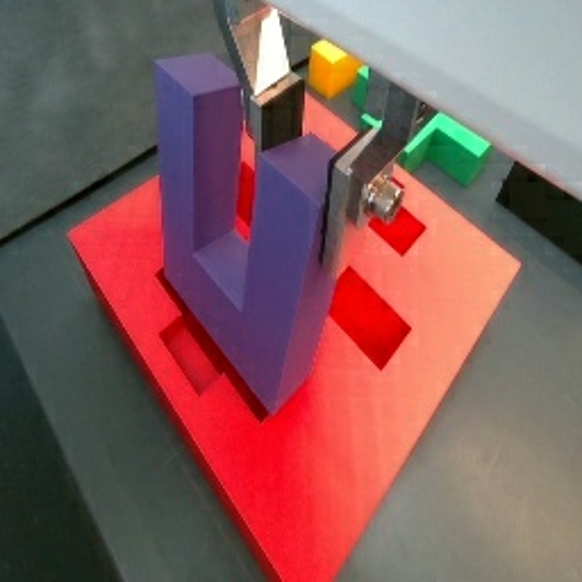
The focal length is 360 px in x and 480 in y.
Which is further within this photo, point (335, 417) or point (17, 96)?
point (17, 96)

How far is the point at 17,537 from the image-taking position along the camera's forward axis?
0.16 m

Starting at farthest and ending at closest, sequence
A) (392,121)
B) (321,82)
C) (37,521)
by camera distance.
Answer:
(321,82), (37,521), (392,121)

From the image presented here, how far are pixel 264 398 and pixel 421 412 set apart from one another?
8.8cm

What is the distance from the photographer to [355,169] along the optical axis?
0.372ft

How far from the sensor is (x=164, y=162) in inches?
7.45

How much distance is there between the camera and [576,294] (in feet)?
1.04

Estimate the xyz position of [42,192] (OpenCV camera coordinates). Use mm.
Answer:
(-217, -68, 315)

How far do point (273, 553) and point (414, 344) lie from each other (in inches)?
4.81

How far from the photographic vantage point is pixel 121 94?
34.8cm

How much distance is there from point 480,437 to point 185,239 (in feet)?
0.74

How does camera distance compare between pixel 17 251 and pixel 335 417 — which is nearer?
pixel 335 417

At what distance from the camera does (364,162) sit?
4.53 inches

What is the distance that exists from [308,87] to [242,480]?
15.30 inches

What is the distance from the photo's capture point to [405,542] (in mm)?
217

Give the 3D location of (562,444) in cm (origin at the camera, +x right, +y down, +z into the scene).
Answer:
(19.8, 8.1, 25.1)

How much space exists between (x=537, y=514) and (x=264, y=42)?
0.868 feet

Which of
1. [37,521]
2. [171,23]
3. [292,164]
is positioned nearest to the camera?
[292,164]

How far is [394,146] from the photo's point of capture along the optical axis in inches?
4.50

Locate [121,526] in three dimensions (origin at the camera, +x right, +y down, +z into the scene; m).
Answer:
(-0.097, 0.105, 0.211)

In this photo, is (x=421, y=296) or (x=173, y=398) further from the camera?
(x=421, y=296)

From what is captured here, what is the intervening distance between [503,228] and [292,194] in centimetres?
31.1

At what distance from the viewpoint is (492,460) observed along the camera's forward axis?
9.56 inches
